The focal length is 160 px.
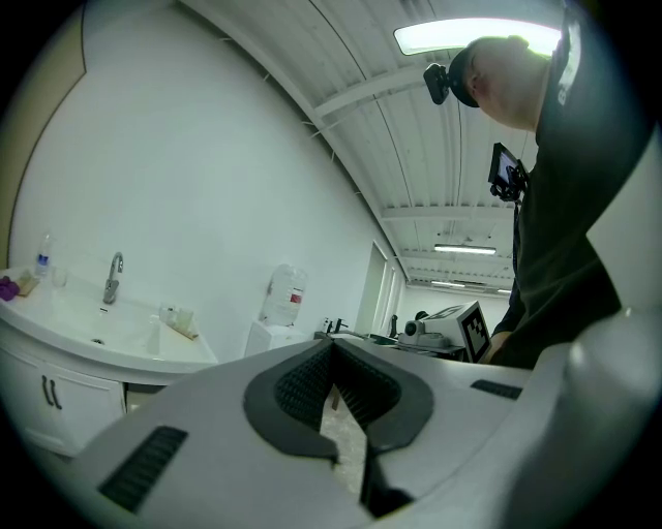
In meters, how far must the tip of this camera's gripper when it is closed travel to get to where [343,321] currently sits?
2.047

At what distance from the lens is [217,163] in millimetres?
766

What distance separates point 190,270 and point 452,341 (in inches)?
43.77

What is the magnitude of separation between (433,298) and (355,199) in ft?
12.420

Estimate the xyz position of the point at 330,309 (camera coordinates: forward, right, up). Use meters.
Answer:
(1.847, 0.006, -0.540)

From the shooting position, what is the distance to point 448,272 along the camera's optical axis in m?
3.801

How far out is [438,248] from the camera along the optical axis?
8.325 feet

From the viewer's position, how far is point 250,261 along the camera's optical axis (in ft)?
3.418

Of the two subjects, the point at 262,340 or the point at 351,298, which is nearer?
the point at 262,340

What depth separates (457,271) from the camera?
11.865 ft

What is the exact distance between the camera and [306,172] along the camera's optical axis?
138.1cm

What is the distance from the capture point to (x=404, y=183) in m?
1.900

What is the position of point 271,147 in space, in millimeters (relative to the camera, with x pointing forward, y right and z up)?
(1049, -473, 957)

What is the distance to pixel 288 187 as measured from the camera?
1233 mm

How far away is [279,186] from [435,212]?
7.287ft

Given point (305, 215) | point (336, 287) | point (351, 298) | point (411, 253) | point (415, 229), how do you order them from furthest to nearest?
1. point (411, 253)
2. point (415, 229)
3. point (351, 298)
4. point (336, 287)
5. point (305, 215)

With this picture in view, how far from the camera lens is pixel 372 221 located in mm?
2723

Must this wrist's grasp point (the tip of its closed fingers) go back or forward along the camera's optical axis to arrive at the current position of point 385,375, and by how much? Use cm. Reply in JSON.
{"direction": "back", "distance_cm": 5.0}

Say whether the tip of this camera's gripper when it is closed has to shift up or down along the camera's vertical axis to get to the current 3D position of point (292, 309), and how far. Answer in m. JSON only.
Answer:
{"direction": "down", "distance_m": 0.268}

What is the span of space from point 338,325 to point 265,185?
1718mm

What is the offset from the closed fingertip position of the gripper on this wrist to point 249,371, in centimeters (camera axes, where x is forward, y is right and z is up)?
(-5.1, -4.5, 0.4)

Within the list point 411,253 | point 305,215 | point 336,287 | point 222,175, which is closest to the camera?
point 222,175

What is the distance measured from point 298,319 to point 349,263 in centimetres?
103.9

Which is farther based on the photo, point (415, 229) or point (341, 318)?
point (415, 229)

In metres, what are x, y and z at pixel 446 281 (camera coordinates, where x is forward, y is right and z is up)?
(3.800, 3.272, -0.470)

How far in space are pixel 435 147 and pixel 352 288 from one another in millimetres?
2066

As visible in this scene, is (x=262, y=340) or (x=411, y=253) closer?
(x=262, y=340)
